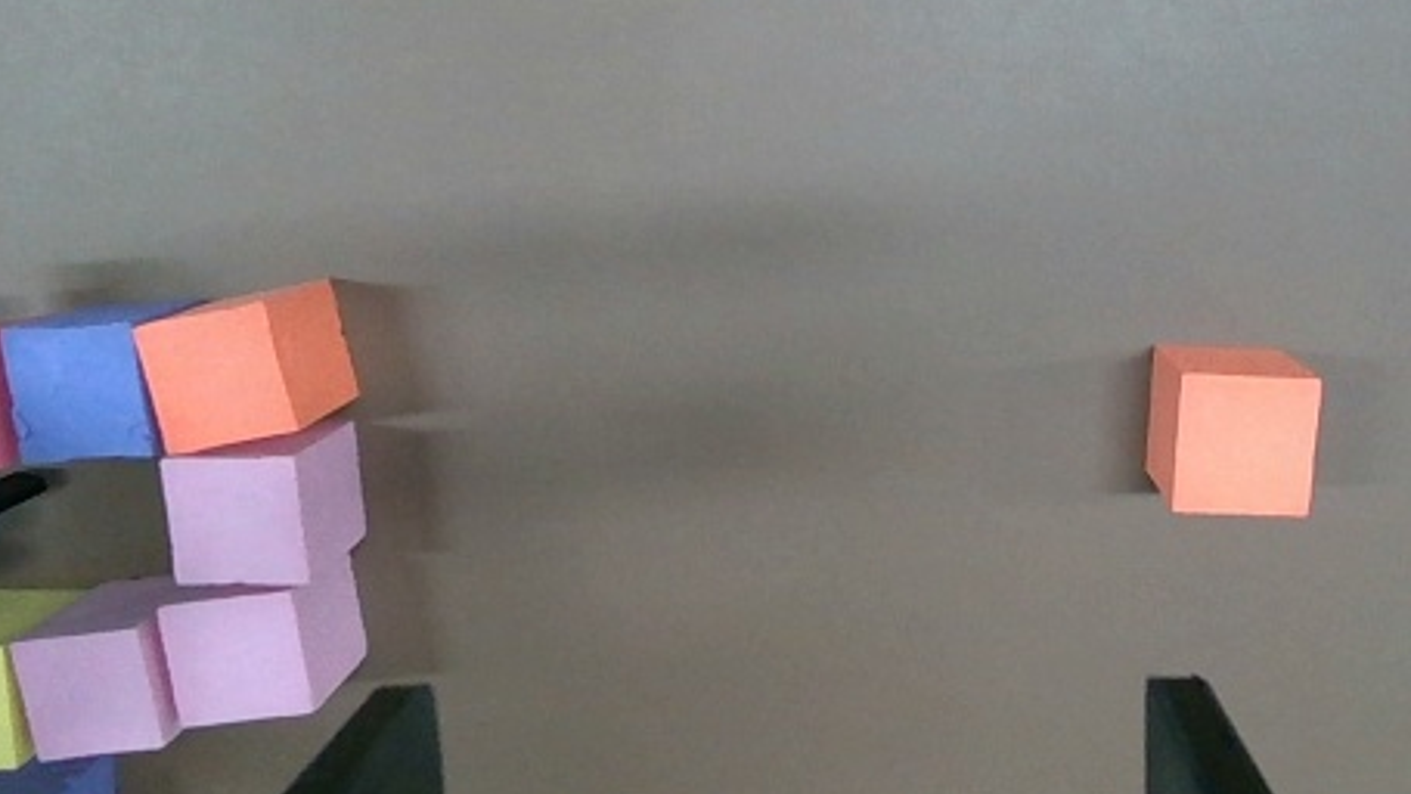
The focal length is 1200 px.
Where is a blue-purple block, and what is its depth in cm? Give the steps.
Position in the image: (72, 364)
Endpoints: (96, 309), (106, 458)
Apparent size = sqrt((106 - 96)^2 + (458 - 309)^2) = 149 px
Actual size ≈ 6.6 cm
Depth = focal length * actual size / apparent size = 1200 * 6.6 / 149 = 53.2 cm
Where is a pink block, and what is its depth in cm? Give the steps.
Position in the image: (252, 652)
Endpoints: (254, 591), (280, 715)
Apparent size = sqrt((280 - 254)^2 + (715 - 591)^2) = 127 px
Actual size ≈ 5.9 cm
Depth = focal length * actual size / apparent size = 1200 * 5.9 / 127 = 55.7 cm
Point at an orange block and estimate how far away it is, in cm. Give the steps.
Position in the image: (252, 367)
Endpoints: (231, 302), (263, 435)
Apparent size = sqrt((263 - 231)^2 + (435 - 302)^2) = 137 px
Actual size ≈ 5.9 cm
Depth = focal length * actual size / apparent size = 1200 * 5.9 / 137 = 51.7 cm
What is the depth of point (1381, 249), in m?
0.554
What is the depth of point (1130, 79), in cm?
54.6
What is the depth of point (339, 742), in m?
0.134
